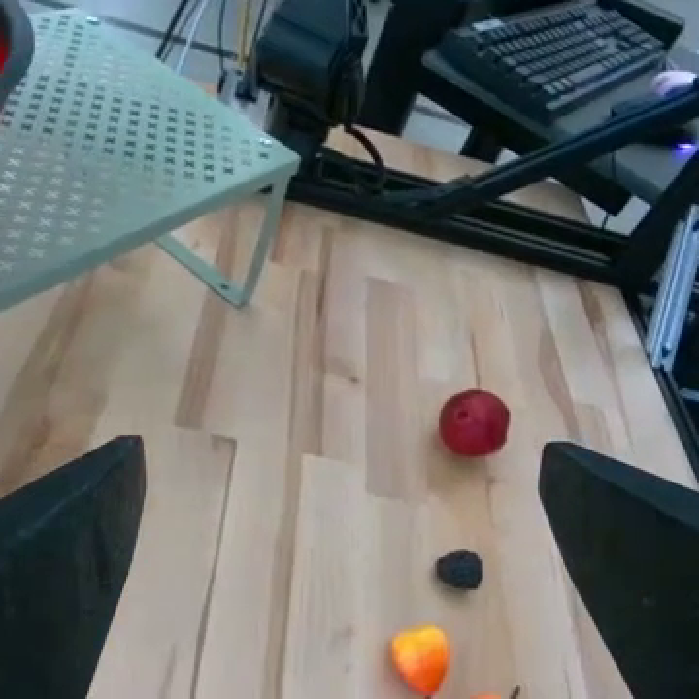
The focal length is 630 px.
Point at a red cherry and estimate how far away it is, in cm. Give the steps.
Position in the image: (474, 416)
Edge pixels: (439, 423), (507, 423)
Apparent size = 507 − 439 = 68 px
True size ≈ 4.5 cm
Distance from the camera = focal length × true size ÷ apparent size = 630 × 4.5 ÷ 68 = 41.7 cm
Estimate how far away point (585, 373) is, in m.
0.539
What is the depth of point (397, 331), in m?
0.514
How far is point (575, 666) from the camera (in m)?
0.363
